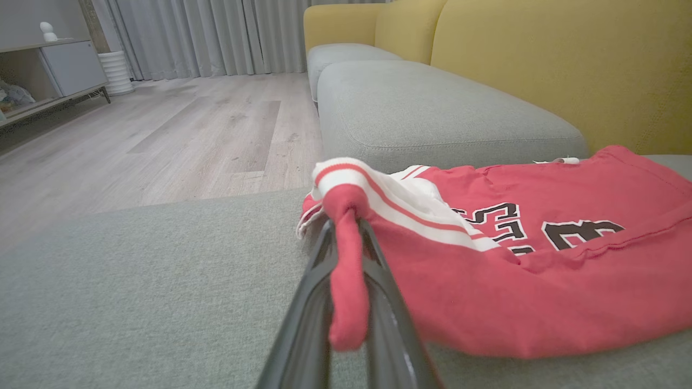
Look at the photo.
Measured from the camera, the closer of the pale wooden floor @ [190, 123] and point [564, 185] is point [564, 185].
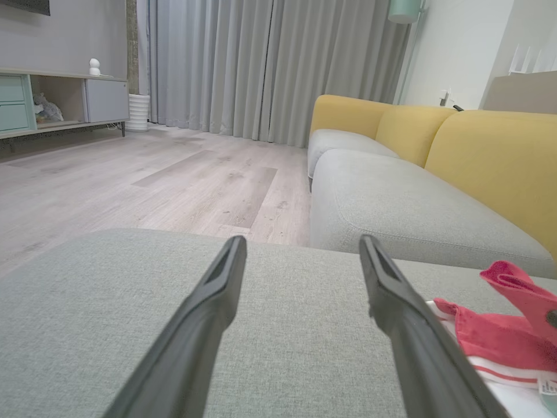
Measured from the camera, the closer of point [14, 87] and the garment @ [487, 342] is the garment @ [487, 342].
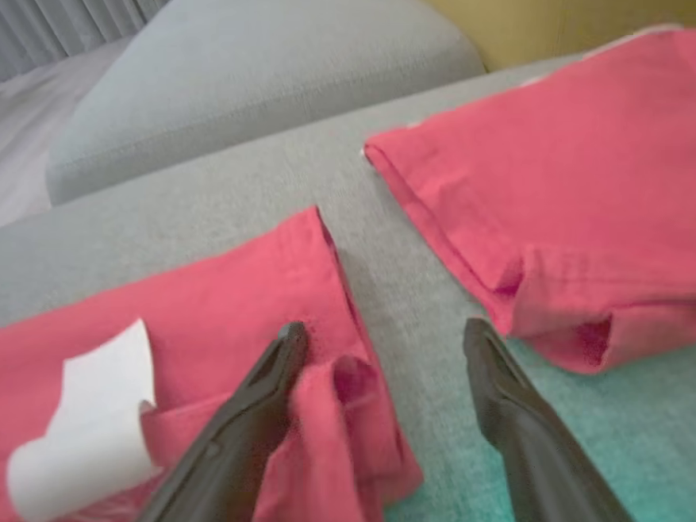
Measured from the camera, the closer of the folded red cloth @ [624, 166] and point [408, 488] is point [408, 488].
